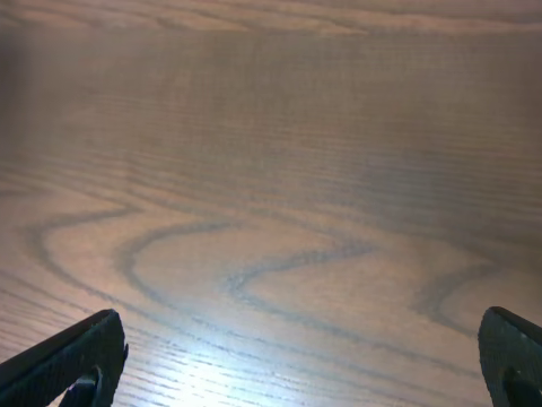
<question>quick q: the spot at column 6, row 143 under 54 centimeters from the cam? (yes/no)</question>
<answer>Yes.</answer>
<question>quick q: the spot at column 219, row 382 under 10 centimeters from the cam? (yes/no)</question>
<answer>No.</answer>
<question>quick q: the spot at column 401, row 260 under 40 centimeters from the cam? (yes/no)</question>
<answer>Yes.</answer>
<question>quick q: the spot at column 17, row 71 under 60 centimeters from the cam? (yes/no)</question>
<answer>Yes.</answer>
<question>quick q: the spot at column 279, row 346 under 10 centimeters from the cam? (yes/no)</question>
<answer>No.</answer>
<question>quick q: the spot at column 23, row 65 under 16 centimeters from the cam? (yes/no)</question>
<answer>No.</answer>
